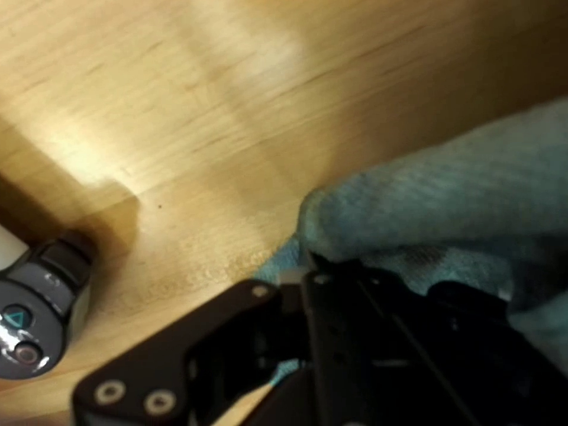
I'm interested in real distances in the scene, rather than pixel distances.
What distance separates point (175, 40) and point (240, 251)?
0.087 metres

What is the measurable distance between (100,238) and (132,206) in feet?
0.078

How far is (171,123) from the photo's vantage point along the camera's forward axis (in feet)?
0.526

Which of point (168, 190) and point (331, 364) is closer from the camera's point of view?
point (331, 364)

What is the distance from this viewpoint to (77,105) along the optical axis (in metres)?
0.158

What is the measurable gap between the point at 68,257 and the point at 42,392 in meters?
0.134

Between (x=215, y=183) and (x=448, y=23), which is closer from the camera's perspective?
(x=448, y=23)

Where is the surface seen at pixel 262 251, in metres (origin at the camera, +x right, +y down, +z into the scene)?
(-0.009, 0.016, 0.183)

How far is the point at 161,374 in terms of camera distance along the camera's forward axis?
0.282 ft

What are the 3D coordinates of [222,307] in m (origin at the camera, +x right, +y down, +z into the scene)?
(-0.016, 0.024, 0.109)

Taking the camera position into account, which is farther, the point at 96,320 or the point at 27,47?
the point at 96,320

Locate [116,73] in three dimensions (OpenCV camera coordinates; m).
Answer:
(-0.060, -0.050, 0.152)

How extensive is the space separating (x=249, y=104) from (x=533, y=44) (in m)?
0.092

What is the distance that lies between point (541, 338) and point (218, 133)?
117 mm

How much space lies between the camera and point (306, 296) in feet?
0.389

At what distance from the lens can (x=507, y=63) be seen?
5.74 inches

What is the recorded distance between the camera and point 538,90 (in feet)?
0.491

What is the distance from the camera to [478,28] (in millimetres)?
141

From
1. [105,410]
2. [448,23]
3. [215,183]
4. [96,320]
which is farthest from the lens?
[96,320]

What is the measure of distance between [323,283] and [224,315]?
33 millimetres

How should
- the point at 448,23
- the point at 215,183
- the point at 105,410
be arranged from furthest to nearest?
1. the point at 215,183
2. the point at 448,23
3. the point at 105,410

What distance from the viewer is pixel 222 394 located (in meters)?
0.106

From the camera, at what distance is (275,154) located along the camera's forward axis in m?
0.164
